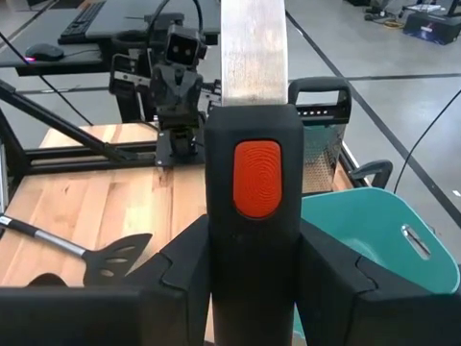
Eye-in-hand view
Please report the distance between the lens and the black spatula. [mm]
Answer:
approx. 518 millimetres
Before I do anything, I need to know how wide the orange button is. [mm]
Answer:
approx. 12 millimetres
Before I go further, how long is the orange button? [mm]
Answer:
approx. 20 millimetres
